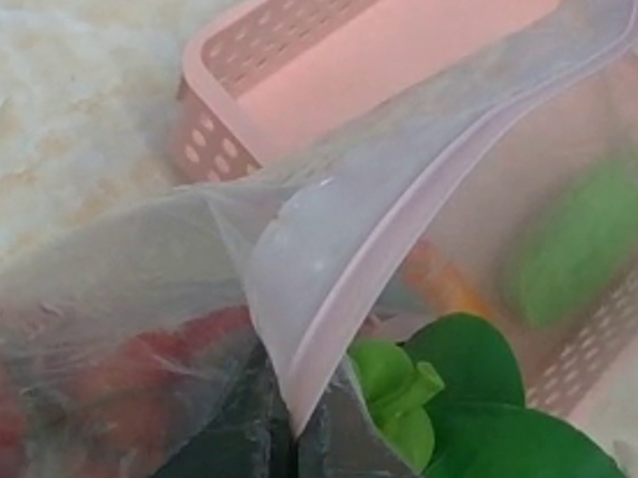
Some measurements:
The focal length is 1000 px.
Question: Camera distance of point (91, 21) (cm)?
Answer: ~47.3 cm

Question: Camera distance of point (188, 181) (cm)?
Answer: ~45.6 cm

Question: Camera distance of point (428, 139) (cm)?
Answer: ~13.9 cm

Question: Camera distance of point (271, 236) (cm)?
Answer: ~13.5 cm

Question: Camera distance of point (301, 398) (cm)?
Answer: ~11.8 cm

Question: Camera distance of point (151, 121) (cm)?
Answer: ~46.3 cm

